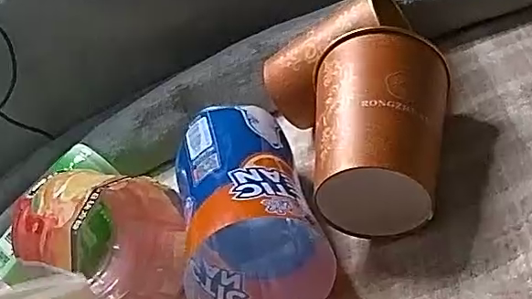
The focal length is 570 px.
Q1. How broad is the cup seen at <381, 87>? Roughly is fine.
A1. ~6 centimetres

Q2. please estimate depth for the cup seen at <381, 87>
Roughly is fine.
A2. ~25 centimetres

